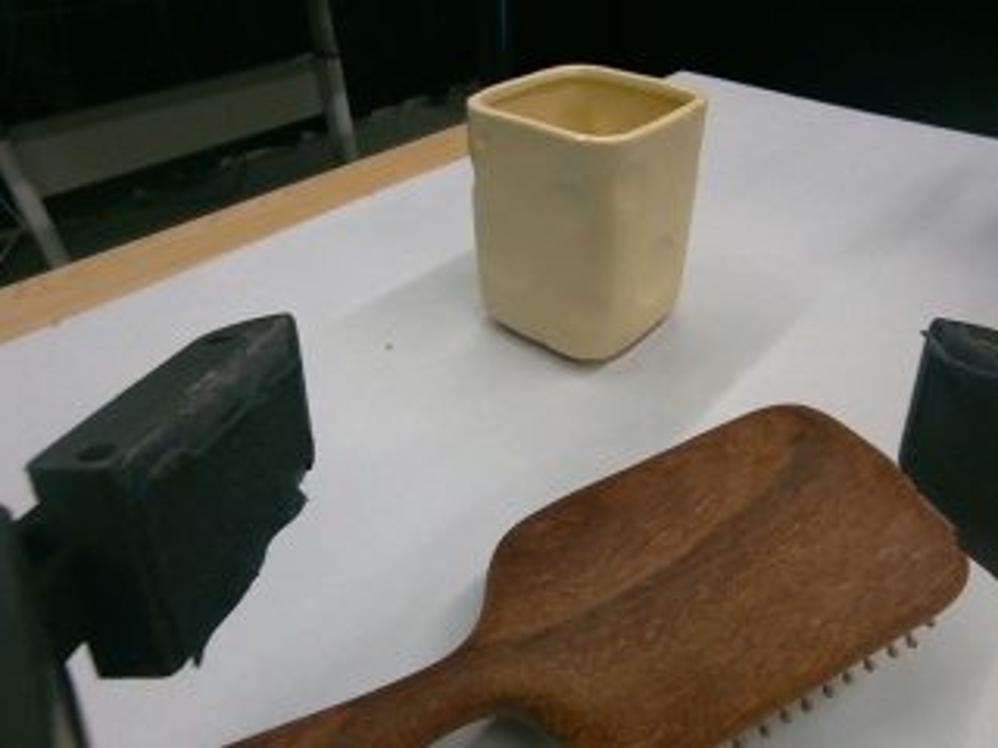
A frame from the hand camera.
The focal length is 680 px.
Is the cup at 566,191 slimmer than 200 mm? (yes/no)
Yes.
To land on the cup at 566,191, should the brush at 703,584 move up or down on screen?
Up.
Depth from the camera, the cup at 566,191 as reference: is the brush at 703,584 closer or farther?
Closer.
